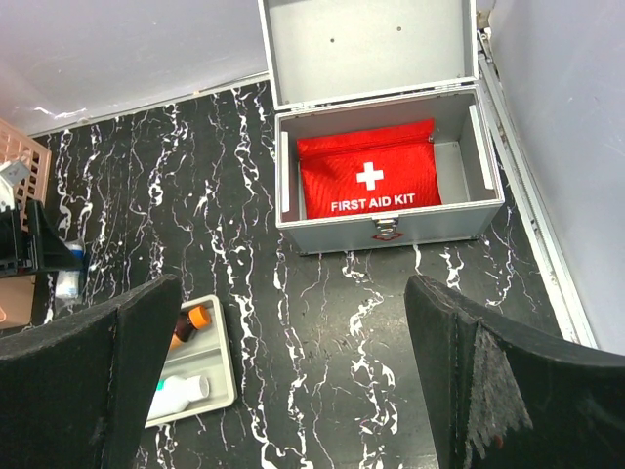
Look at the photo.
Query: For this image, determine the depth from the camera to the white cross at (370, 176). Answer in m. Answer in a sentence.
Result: The depth of the white cross at (370, 176) is 0.519 m.
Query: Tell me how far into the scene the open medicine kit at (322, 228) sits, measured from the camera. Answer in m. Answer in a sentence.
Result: The open medicine kit at (322, 228) is at a depth of 0.455 m.
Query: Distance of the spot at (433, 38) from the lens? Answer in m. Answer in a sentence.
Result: The spot at (433, 38) appears at a camera distance of 0.485 m.
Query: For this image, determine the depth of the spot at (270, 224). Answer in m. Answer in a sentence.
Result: The range from the camera to the spot at (270, 224) is 0.580 m.
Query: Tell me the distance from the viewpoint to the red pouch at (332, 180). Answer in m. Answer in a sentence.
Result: The camera is separated from the red pouch at (332, 180) by 0.534 m.
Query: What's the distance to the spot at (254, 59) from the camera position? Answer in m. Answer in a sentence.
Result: The spot at (254, 59) sits 0.668 m from the camera.
